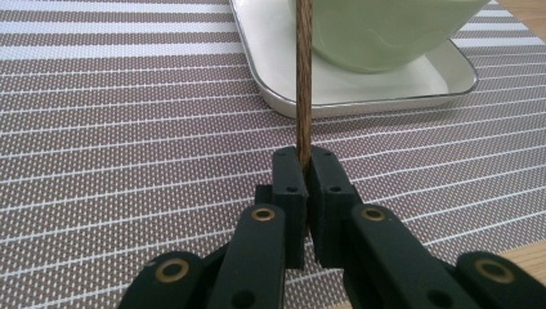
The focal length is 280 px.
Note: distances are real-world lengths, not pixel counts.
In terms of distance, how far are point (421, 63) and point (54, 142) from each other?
0.233 metres

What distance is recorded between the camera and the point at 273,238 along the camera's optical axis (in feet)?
0.206

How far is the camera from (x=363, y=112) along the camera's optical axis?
0.548 feet

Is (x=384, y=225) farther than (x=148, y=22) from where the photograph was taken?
No

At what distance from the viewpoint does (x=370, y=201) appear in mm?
139

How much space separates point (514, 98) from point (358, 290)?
0.226 meters

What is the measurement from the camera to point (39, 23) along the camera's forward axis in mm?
166

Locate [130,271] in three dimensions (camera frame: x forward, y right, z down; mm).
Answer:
(106, -54, 44)

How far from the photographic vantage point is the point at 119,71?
6.16 inches

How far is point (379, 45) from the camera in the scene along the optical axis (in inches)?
6.02

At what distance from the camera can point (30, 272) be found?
0.329 feet

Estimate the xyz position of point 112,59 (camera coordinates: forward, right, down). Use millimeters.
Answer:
(160, -93, -55)

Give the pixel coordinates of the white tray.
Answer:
(361, 97)

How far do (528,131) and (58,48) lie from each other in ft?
0.994

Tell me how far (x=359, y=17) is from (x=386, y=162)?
0.252 ft

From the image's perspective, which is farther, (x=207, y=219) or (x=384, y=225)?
(x=207, y=219)

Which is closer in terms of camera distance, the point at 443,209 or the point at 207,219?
the point at 207,219

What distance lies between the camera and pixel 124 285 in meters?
0.103
